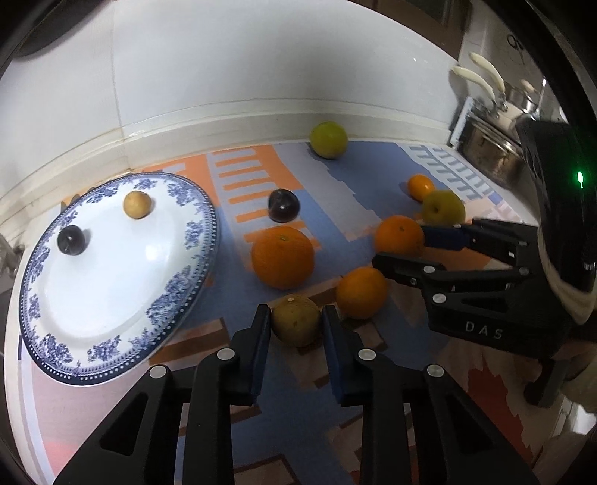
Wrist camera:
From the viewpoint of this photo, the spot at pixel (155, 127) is 220 mm away.
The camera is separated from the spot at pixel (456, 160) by 388 mm.
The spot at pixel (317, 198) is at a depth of 220 mm.
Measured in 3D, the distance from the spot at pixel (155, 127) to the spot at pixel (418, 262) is 319 mm.
